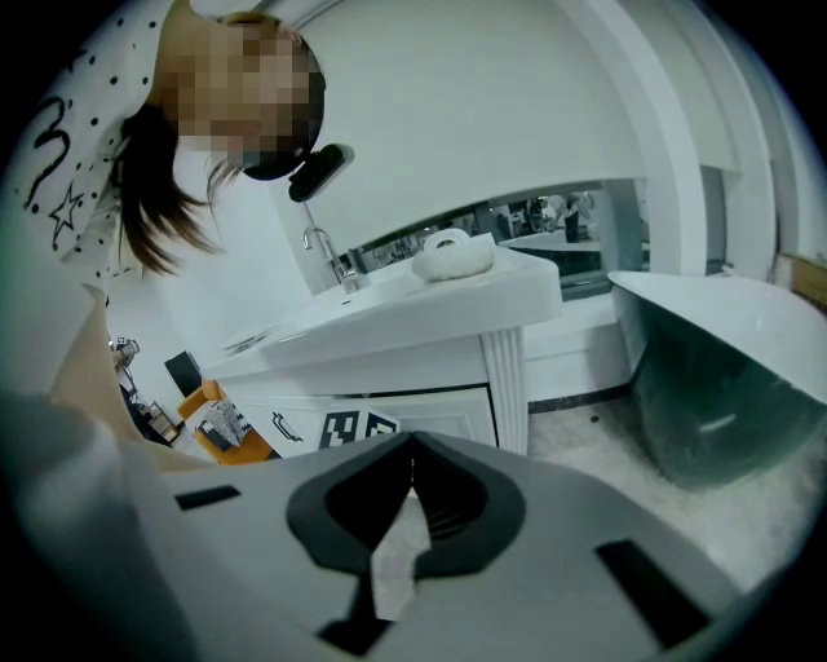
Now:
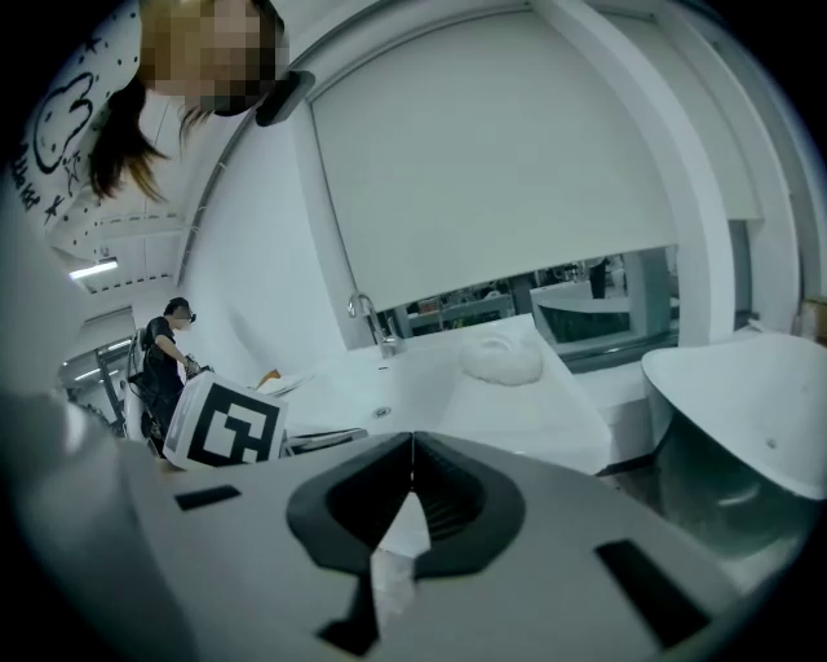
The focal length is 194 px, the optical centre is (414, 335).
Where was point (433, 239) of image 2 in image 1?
[391, 173]
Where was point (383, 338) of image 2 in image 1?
[344, 273]
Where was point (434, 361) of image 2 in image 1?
[394, 284]
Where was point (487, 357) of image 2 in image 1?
[437, 255]
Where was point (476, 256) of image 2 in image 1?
[436, 186]
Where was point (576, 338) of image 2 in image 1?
hidden
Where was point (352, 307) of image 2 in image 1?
[307, 240]
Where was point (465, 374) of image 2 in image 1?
[421, 283]
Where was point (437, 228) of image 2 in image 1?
[395, 161]
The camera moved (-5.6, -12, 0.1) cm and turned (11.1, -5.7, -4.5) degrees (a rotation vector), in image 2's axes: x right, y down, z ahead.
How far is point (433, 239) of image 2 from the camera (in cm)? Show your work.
Match in image 1: (391, 173)
Lens distortion: too large to triangulate
Depth by eye ~ 78.7 cm
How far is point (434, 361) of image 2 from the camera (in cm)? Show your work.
Match in image 1: (394, 284)
Lens distortion: small
With the camera's turn undone = (394, 284) rotated by (-11.1, 5.7, 4.5) degrees = (416, 322)
Disparity in y = 322 - 361 = -39 px
Pixels from centre = 322 - 335 = -13 px
Depth = (focal length * move down - pixels from centre * move ahead) / disparity = (194 * (-12) - (-13) * 0.1) / (-39) = (-2328 - (-1.3)) / (-39) = -2326.7 / (-39) = 59.7 cm
